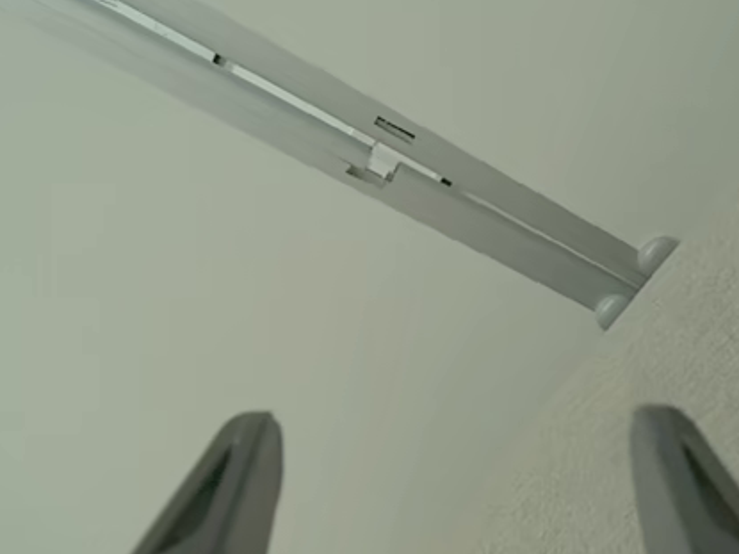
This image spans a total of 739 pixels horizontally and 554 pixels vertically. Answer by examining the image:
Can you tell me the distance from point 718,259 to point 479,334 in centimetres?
46.8

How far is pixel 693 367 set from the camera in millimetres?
347

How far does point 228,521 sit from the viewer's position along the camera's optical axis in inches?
3.63

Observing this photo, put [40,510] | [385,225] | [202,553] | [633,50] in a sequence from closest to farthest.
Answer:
[202,553], [633,50], [385,225], [40,510]

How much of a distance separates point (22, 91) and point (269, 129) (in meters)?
0.215

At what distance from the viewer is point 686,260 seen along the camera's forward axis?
0.425 meters

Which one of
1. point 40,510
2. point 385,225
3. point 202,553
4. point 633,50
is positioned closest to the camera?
point 202,553

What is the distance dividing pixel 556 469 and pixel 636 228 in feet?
1.318

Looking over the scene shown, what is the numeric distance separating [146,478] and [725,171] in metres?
0.675

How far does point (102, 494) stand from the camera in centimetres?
99.8

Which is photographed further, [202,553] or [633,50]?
[633,50]

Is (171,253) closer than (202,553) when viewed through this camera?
No

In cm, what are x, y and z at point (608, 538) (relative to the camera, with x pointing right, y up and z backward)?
(9.7, -10.6, -34.1)

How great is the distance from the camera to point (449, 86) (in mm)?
736

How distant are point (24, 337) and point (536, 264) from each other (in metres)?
0.519

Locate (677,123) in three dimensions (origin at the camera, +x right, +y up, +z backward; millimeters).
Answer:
(256, 126, -727)

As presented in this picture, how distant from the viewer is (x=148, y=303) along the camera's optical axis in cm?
87.4

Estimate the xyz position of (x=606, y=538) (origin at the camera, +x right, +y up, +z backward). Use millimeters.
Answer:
(97, -107, -344)

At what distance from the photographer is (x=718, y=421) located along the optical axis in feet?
1.023

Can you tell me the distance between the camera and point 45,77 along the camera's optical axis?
781mm

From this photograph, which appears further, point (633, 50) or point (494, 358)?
point (494, 358)

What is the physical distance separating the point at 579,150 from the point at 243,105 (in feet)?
0.942

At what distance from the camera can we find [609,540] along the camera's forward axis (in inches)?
13.41
